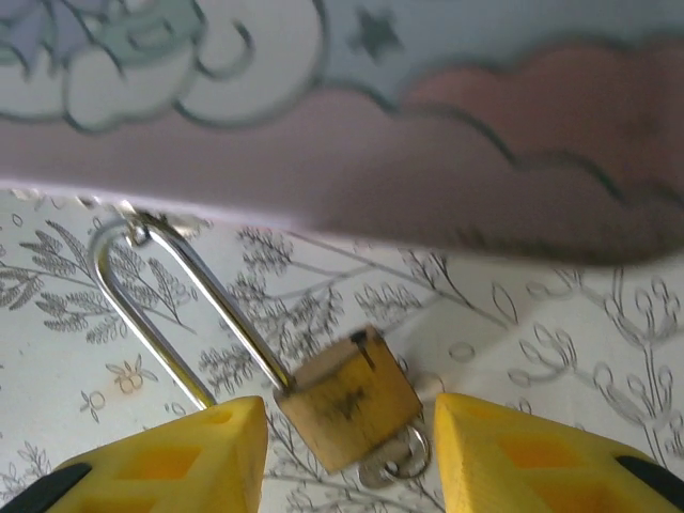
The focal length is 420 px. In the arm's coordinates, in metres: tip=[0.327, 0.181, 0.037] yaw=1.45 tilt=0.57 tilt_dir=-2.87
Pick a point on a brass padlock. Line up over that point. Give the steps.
Brass padlock: pixel (347, 401)
Going straight down, the gripper lands at: (357, 405)
Error right in the image ~ -0.002 m
Error up in the image ~ 0.001 m
Image right, in the arm's axes = (cos(yaw), sin(yaw)) = (cos(1.45), sin(1.45)) = (0.121, 0.993)
Image up, in the arm's axes = (-sin(yaw), cos(yaw)) = (-0.993, 0.121)
Move = error right * image right + error up * image up = -0.002 * (0.121, 0.993) + 0.001 * (-0.993, 0.121) = (-0.001, -0.002) m
Goal = tip + move = (0.327, 0.181) + (-0.001, -0.002) = (0.326, 0.179) m
Distance to move = sqrt((-0.001)**2 + (-0.002)**2) = 0.002 m
Lined up already (within 0.02 m)? 0.002 < 0.02, so yes
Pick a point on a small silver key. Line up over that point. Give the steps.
Small silver key: pixel (398, 460)
Going straight down, the gripper lands at: (357, 405)
Error right in the image ~ 0.007 m
Error up in the image ~ -0.019 m
Image right, in the arm's axes = (cos(yaw), sin(yaw)) = (cos(1.45), sin(1.45)) = (0.121, 0.993)
Image up, in the arm's axes = (-sin(yaw), cos(yaw)) = (-0.993, 0.121)
Move = error right * image right + error up * image up = 0.007 * (0.121, 0.993) + (-0.019) * (-0.993, 0.121) = (0.020, 0.005) m
Goal = tip + move = (0.327, 0.181) + (0.020, 0.005) = (0.347, 0.186) m
Distance to move = sqrt(0.020**2 + 0.005**2) = 0.021 m
Lined up already (within 0.02 m)? 0.021 >= 0.02, so no
